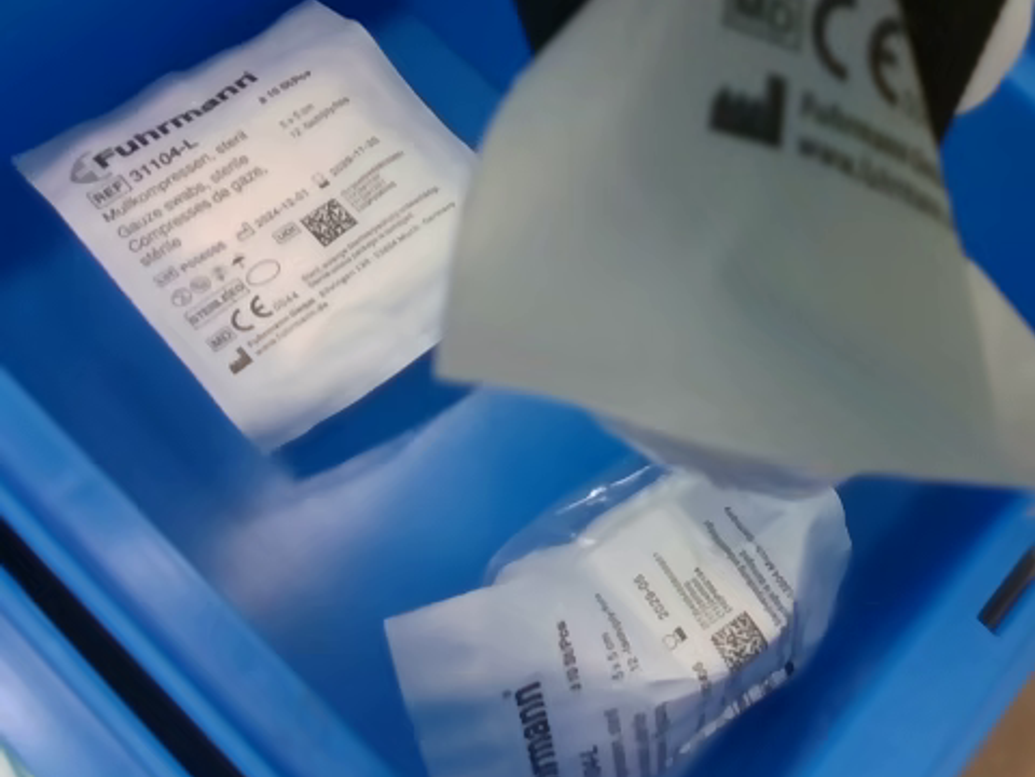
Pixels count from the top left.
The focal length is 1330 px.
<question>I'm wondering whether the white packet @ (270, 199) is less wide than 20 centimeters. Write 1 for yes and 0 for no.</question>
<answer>1</answer>
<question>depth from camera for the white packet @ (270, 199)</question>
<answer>0.267 meters</answer>
